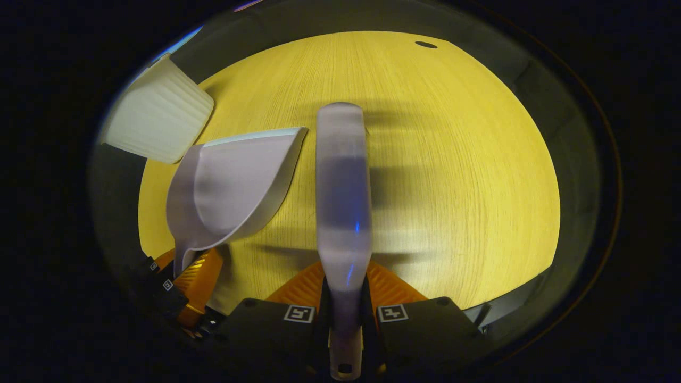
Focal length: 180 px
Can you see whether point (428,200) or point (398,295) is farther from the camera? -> point (428,200)
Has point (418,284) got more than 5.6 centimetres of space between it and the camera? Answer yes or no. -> yes
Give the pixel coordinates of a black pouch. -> not visible
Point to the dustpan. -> (233,186)
